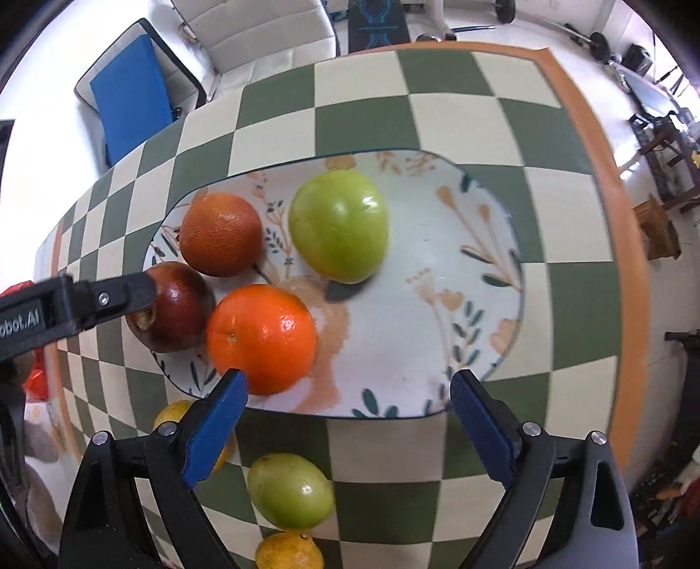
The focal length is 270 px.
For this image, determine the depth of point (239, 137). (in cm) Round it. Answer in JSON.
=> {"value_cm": 20}
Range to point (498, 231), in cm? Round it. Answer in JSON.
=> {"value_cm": 13}
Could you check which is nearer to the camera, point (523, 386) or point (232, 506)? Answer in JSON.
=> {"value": "point (523, 386)"}
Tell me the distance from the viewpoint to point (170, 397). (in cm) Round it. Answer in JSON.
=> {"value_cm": 20}
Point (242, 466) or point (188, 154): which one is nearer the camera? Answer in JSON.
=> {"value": "point (242, 466)"}
